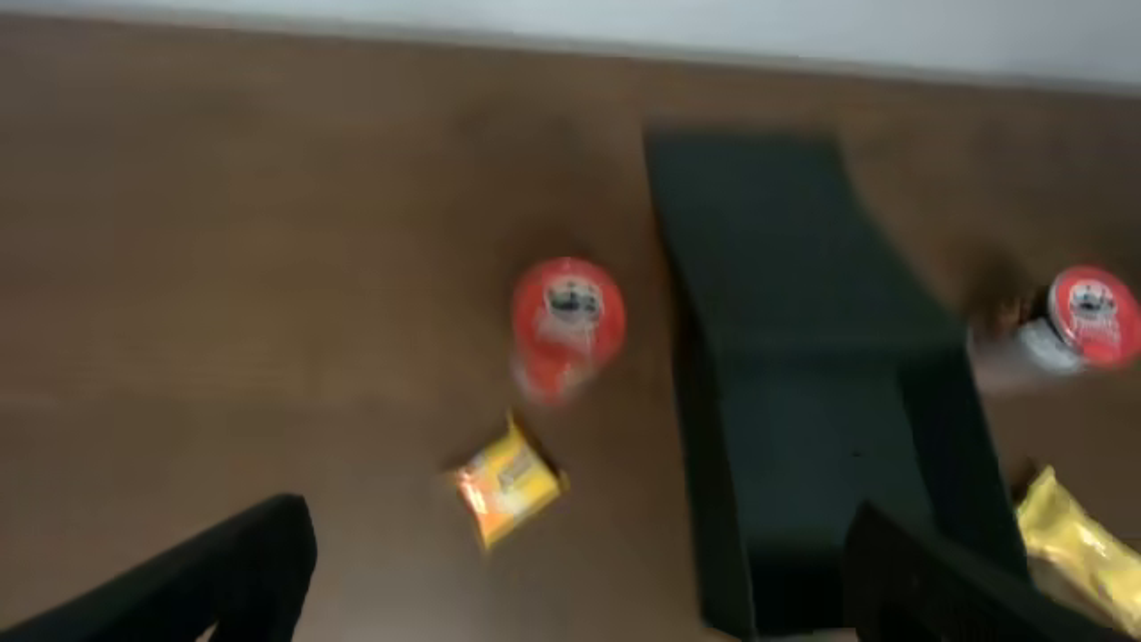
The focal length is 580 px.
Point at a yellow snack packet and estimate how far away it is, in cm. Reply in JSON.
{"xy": [508, 484], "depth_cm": 39.5}
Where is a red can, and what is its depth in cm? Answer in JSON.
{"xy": [567, 311], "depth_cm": 36.9}
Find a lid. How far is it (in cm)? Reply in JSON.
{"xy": [1095, 314], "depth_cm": 41.9}
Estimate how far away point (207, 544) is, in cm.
7.3
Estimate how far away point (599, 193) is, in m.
0.518
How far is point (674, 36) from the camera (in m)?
0.569
